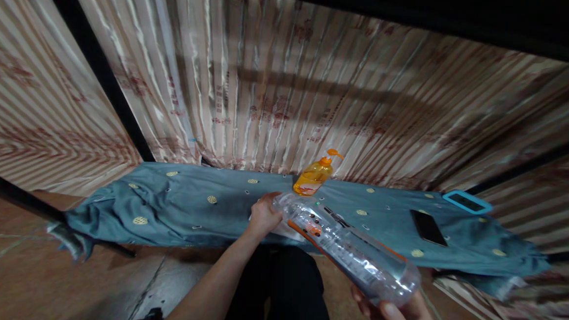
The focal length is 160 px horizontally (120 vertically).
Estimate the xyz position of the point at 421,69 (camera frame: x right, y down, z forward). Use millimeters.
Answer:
(590, -519, 748)

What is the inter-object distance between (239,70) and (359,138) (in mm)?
780

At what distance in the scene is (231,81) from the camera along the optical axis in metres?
0.745

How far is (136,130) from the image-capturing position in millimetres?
506

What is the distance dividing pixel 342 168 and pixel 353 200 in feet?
1.428

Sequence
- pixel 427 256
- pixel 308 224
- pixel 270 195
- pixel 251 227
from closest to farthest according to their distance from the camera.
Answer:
pixel 308 224, pixel 251 227, pixel 270 195, pixel 427 256

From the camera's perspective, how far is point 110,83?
0.397m

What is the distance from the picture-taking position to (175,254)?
67.4 centimetres

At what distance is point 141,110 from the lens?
2.814ft

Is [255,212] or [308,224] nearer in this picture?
[308,224]

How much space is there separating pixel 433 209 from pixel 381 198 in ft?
0.792

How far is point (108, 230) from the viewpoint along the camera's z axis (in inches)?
14.57

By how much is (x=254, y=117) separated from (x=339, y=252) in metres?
0.836

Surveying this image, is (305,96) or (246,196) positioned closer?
(246,196)

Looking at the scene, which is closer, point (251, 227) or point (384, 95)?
point (251, 227)

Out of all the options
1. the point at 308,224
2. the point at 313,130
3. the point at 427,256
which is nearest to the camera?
the point at 308,224

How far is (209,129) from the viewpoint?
0.897m

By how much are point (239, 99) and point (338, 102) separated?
50.1 centimetres

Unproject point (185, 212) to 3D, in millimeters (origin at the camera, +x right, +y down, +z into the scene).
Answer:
(-302, 211, 452)

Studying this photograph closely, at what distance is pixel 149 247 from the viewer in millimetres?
681

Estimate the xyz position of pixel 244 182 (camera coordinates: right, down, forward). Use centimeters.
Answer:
(-16.3, 12.2, 61.7)

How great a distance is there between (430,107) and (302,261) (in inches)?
46.68

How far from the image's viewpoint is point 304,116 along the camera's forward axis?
87.3 centimetres
